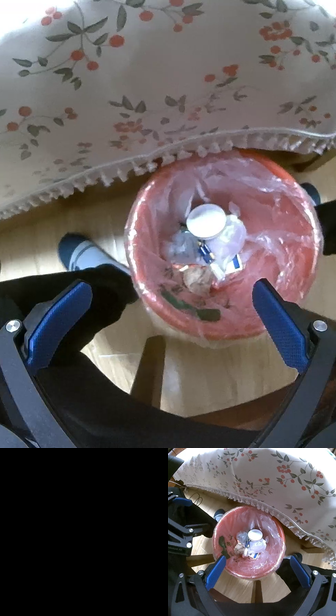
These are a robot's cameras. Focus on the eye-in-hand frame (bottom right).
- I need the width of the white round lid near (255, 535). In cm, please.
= 8.7
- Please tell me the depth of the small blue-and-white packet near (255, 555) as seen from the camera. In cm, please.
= 51.3
